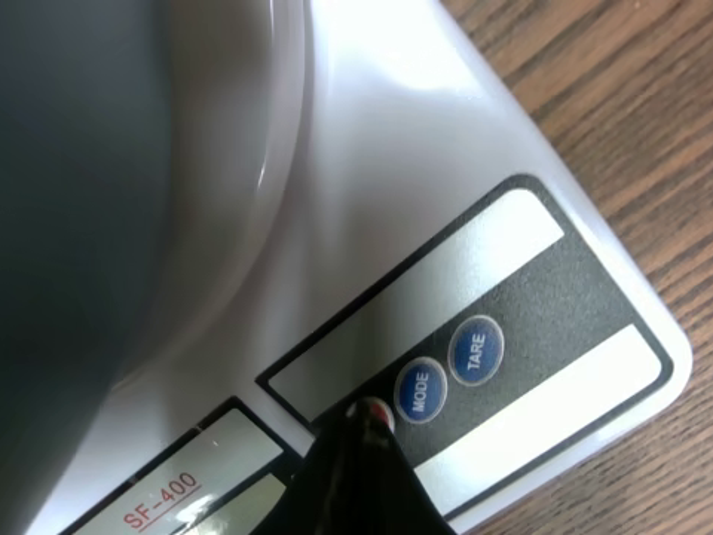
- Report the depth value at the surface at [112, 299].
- 0.093 m
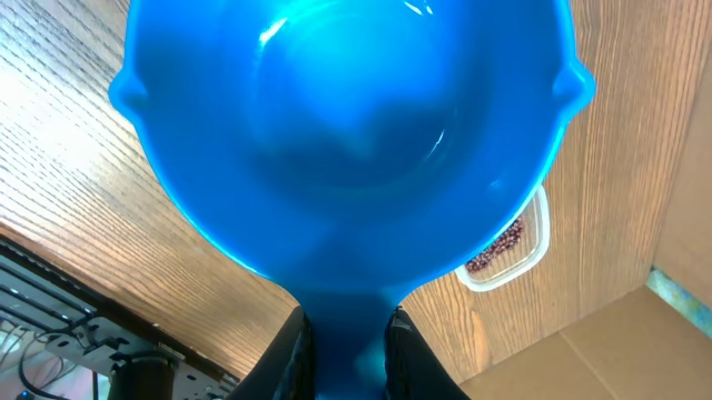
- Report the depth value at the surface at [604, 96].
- 0.426 m
